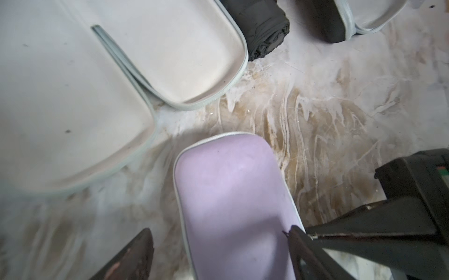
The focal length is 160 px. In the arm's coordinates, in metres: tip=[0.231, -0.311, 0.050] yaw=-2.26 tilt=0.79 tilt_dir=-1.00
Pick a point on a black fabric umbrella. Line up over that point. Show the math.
Black fabric umbrella: at (259, 18)
Going straight down, the gripper lands at: (221, 234)
Error right in the picture ≈ 0.035 m
Error up in the picture ≈ 0.168 m
Picture right, in the arm's axes = (cos(yaw), sin(yaw)) = (cos(-2.26), sin(-2.26)) = (-0.636, -0.772)
Picture up, in the arm's axes = (-sin(yaw), cos(yaw)) = (0.772, -0.636)
Move = error right × picture right + error up × picture up = 0.035 × (-0.636, -0.772) + 0.168 × (0.772, -0.636) = (0.107, -0.134) m
Target = tip + move = (0.231, -0.311) + (0.107, -0.134) = (0.338, -0.445) m
Distance to move = √(0.107² + (-0.134)²) = 0.171 m
Already lined up (within 0.02 m)? 0.171 ≥ 0.02, so no
